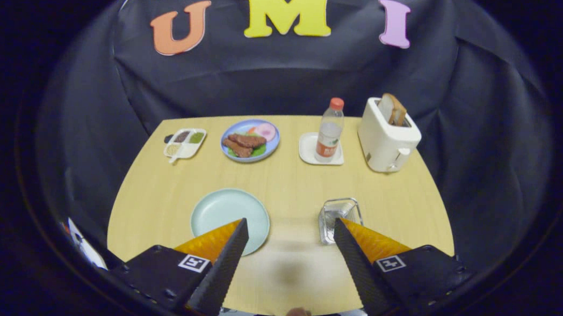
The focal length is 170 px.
Depth of point (175, 135) from the viewer?
(A) 24.2 inches
(B) 11.9 inches
(C) 5.8 inches
(D) 2.9 inches
(A) 24.2 inches
Depth of point (289, 152) from the viewer?
(A) 44.1 inches
(B) 21.9 inches
(C) 89.0 inches
(D) 179.4 inches
(B) 21.9 inches
Depth of point (350, 216) from the viewer?
(A) 9.3 inches
(B) 15.0 inches
(C) 5.8 inches
(B) 15.0 inches
Depth of point (233, 109) from the viewer?
(A) 30.3 inches
(B) 14.4 inches
(C) 6.8 inches
(D) 63.9 inches
(A) 30.3 inches
Depth of point (308, 174) from the viewer?
(A) 2.0 inches
(B) 4.3 inches
(C) 19.4 inches
(D) 9.1 inches
(C) 19.4 inches
Depth of point (307, 34) from the viewer?
(A) 39.7 inches
(B) 83.9 inches
(C) 18.8 inches
(C) 18.8 inches
